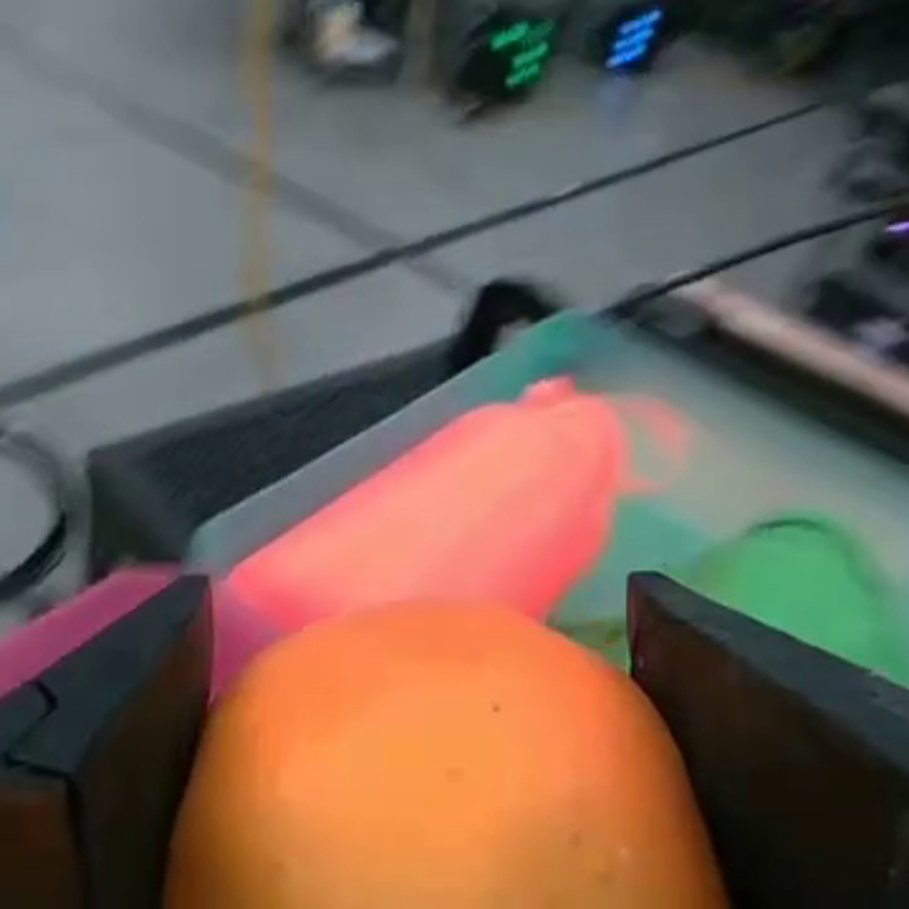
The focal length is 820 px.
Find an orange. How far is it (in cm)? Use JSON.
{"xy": [440, 771], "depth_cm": 7.3}
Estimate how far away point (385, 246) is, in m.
2.381
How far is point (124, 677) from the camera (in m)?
0.076
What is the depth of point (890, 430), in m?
0.459
